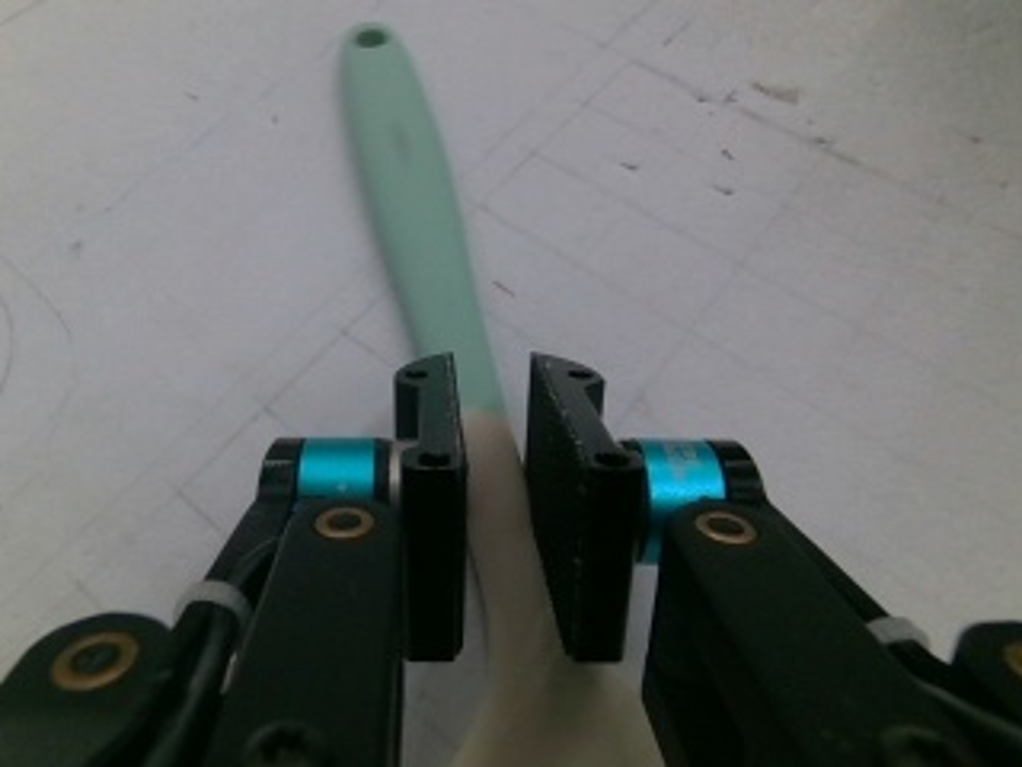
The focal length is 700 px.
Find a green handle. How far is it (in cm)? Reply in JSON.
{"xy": [394, 132], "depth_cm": 14.9}
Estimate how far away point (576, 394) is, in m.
0.086
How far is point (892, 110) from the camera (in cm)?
15.5
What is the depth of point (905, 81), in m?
0.160
